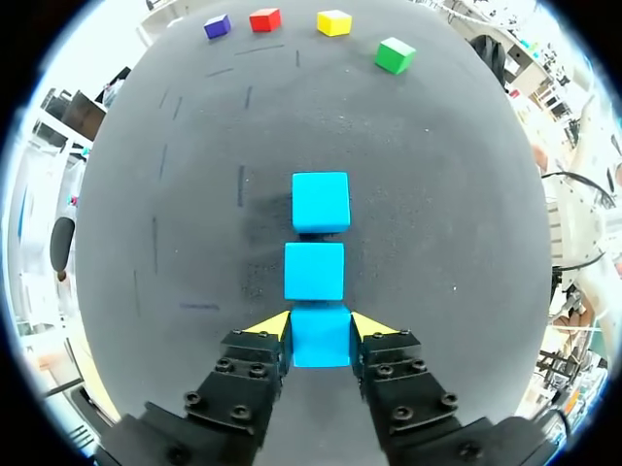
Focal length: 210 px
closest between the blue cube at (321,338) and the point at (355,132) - the blue cube at (321,338)
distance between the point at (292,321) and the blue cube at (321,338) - 0.016 m
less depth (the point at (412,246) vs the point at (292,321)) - the point at (292,321)
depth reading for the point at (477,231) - 0.138 m
